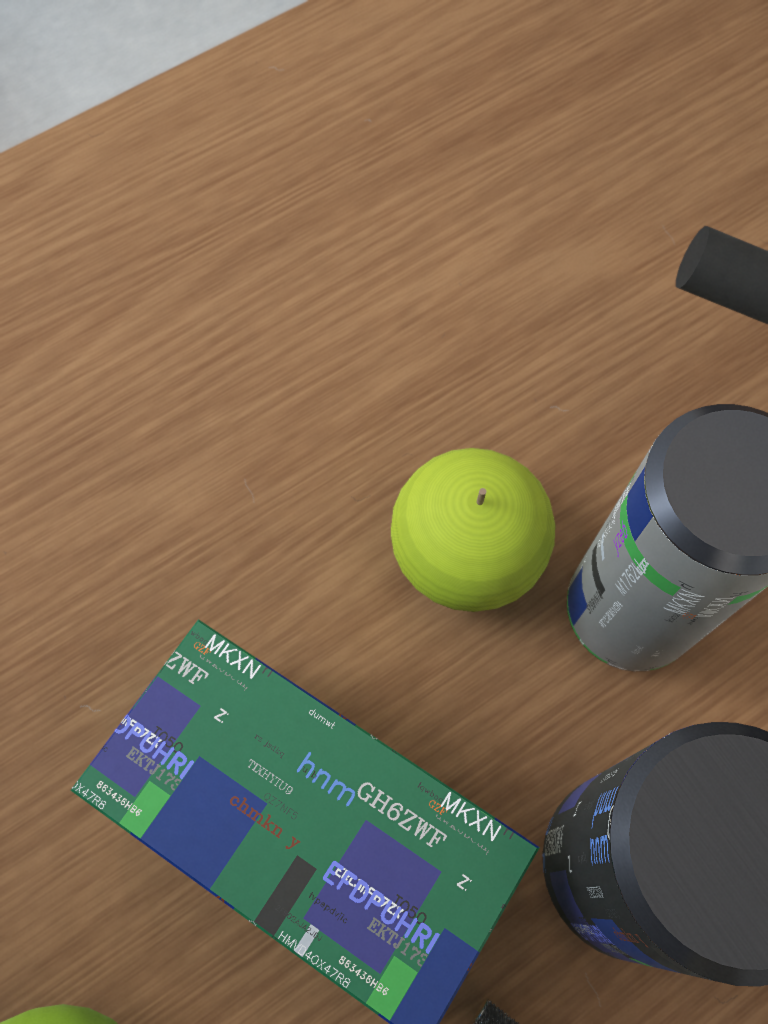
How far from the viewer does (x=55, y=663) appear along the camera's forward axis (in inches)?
15.76

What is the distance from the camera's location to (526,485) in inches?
14.67

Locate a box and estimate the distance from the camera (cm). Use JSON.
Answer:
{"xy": [309, 827], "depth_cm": 31.0}

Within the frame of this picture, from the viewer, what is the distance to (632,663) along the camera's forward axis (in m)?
0.386

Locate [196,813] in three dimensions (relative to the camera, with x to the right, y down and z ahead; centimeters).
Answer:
(-5.8, 9.3, 31.2)

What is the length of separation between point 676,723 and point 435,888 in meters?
0.137

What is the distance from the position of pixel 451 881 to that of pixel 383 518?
16.2 centimetres

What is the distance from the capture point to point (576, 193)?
0.485m

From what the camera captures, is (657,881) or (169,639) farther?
(169,639)

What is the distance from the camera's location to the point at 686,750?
0.270 m

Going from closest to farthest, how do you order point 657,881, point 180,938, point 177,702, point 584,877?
point 657,881
point 584,877
point 177,702
point 180,938

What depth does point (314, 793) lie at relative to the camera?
31.4 centimetres

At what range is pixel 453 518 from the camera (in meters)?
0.363

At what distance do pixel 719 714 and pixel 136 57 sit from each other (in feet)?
4.568

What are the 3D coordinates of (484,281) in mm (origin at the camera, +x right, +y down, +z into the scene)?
(46, -107, 467)

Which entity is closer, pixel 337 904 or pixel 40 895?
pixel 337 904

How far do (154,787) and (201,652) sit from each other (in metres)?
0.044

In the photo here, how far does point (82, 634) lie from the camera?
0.405 m
